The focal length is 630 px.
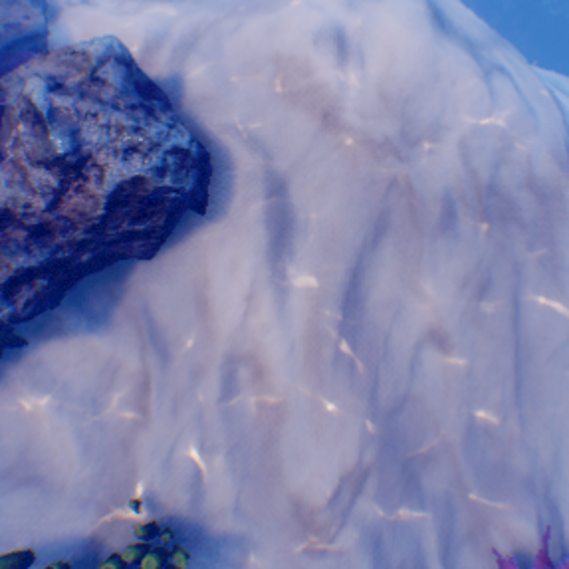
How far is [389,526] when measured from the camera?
5.48 m

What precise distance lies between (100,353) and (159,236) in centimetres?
113

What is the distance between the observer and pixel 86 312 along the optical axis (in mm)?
5582

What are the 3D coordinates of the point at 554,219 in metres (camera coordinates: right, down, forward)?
(2.39, -0.59, 5.41)

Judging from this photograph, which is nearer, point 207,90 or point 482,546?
point 207,90

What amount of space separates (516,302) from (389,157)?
1.64 metres

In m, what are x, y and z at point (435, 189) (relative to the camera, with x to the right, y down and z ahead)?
(1.23, -0.79, 5.02)

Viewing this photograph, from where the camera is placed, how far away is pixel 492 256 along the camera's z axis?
16.9ft

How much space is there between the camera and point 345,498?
542cm

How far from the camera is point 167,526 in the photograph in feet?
17.6

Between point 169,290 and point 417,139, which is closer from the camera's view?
point 417,139

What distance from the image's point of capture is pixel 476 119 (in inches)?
201

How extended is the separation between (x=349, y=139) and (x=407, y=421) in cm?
232

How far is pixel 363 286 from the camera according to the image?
5.13 metres

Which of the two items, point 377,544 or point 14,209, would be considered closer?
point 14,209

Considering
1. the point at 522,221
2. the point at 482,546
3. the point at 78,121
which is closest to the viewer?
the point at 78,121

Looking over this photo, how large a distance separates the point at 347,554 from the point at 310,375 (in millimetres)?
1435

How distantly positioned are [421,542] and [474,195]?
2.86 metres

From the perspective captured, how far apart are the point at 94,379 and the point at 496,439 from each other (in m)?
3.37

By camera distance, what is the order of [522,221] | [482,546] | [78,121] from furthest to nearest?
[482,546], [522,221], [78,121]

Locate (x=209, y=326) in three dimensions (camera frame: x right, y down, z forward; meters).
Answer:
(-0.58, 0.28, 5.30)

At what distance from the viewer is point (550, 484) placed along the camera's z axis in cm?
572

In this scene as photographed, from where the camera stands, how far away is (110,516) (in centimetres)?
547
